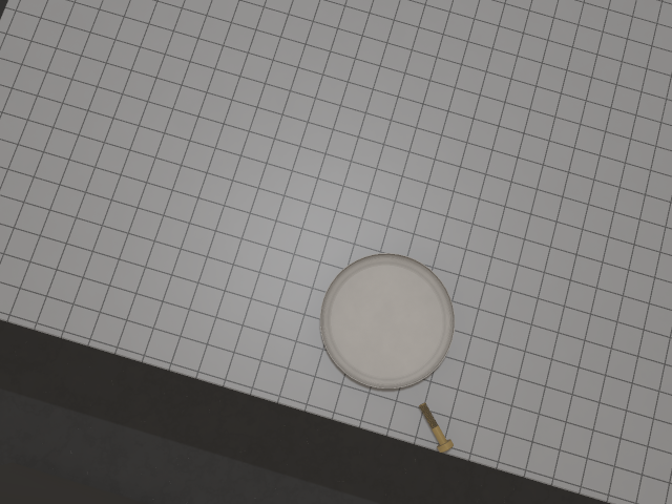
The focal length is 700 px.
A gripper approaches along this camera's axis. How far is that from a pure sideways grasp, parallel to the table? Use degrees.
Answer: 80
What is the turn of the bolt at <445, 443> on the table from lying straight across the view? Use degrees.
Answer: 61
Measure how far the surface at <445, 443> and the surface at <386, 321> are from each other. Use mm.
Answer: 191
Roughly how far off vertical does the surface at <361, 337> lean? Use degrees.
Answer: 90
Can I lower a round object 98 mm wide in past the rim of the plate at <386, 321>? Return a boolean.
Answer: true
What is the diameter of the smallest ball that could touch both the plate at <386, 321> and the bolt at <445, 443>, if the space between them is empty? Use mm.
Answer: 31
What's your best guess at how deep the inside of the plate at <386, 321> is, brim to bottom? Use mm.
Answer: 14
